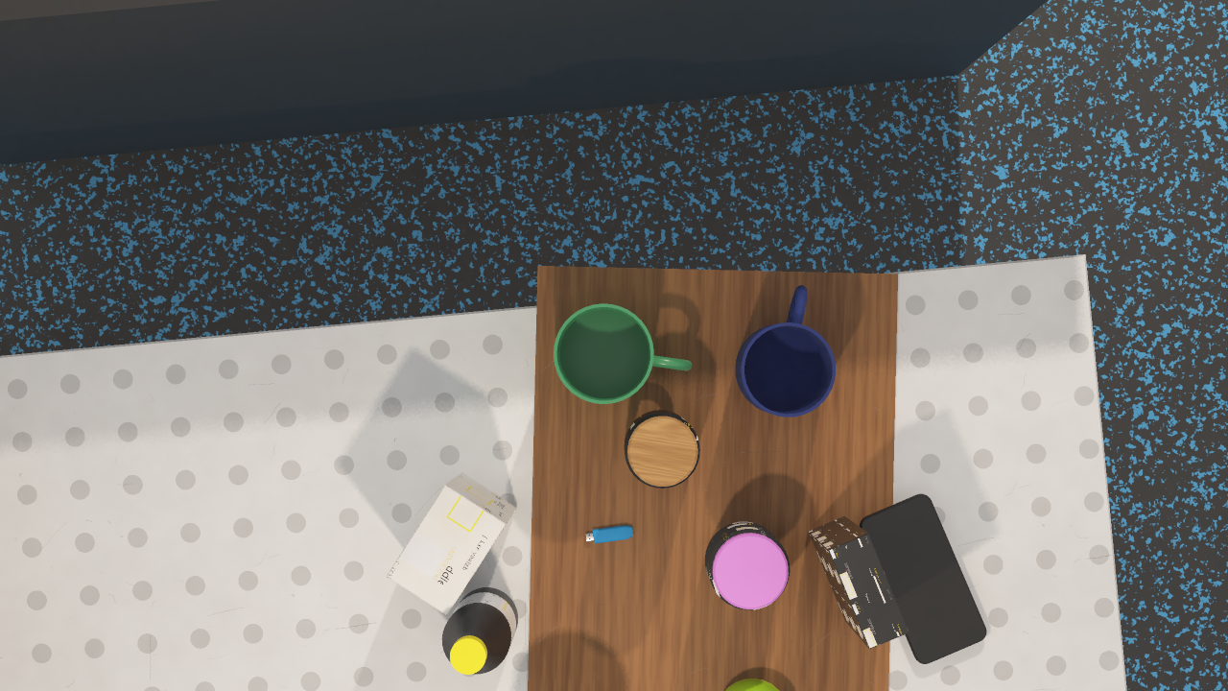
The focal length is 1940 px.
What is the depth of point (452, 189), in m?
2.464
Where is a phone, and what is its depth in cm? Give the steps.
Position in the image: (925, 579)
Edges: (891, 505), (954, 651)
Apparent span = √((954 - 891)² + (651 - 505)²) = 159 px
True span ≈ 15.0 cm
Distance from the camera = focal length · true span / apparent span = 1940 · 15.0 / 159 = 183.0 cm
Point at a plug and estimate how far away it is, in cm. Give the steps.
Position in the image: (610, 534)
Edges: (586, 537), (631, 531)
Apparent span = √((631 - 586)² + (537 - 531)²) = 45 px
True span ≈ 4.4 cm
Distance from the camera = focal length · true span / apparent span = 1940 · 4.4 / 45 = 189.7 cm
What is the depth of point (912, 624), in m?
1.832
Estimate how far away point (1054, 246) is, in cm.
246.2
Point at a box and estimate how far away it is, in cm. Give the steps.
Position in the image: (451, 542)
Edges: (421, 522), (482, 561)
Apparent span = √((482 - 421)² + (561 - 522)²) = 72 px
True span ≈ 6.2 cm
Distance from the camera = focal length · true span / apparent span = 1940 · 6.2 / 72 = 167.1 cm
